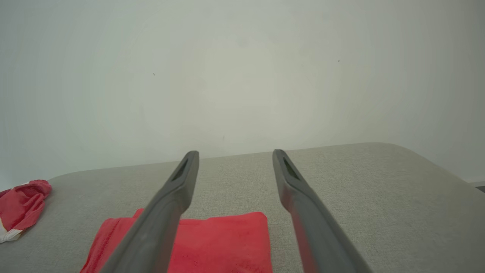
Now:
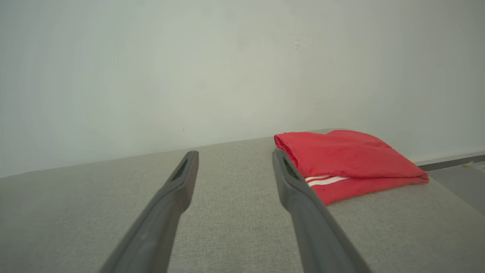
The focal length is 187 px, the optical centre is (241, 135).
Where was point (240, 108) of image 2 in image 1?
[279, 120]
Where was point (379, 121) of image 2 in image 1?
[425, 138]
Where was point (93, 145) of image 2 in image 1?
[142, 149]
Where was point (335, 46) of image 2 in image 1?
[378, 60]
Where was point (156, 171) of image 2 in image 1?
[205, 174]
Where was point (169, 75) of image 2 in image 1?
[214, 88]
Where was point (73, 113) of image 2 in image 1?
[129, 120]
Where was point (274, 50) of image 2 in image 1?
[314, 66]
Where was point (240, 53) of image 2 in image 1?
[281, 68]
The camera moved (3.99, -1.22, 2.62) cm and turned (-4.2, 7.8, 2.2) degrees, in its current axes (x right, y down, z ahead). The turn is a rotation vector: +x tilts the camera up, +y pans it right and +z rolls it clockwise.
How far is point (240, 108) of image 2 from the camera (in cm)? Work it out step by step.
Match in image 1: (279, 120)
Lens distortion: small
With the camera's turn undone = (279, 120) rotated by (4.2, -7.8, -2.2) degrees = (252, 106)
Shift in x = 252 - 240 = 12 px
Pixels from centre = 252 - 241 = 11 px
Depth = (focal length × move right - pixels from centre × move ahead) / shift = (187 × 3.99 - 11 × 2.62) / 12 = (746.13 - 28.82) / 12 = 717.31 / 12 = 59.8 cm
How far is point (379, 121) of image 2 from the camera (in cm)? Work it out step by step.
Match in image 1: (425, 138)
Lens distortion: too large to triangulate
Estimated depth ≈ 63.9 cm
